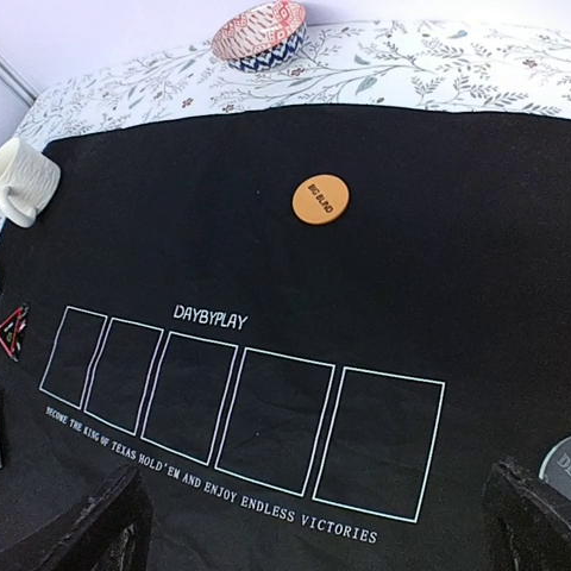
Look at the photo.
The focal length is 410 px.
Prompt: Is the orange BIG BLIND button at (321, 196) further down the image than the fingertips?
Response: No.

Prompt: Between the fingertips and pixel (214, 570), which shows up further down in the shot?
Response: In the shot, pixel (214, 570) appears further down.

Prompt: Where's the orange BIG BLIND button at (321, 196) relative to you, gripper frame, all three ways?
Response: Shift 0.8 cm right, 1.0 cm up and 27.4 cm forward.

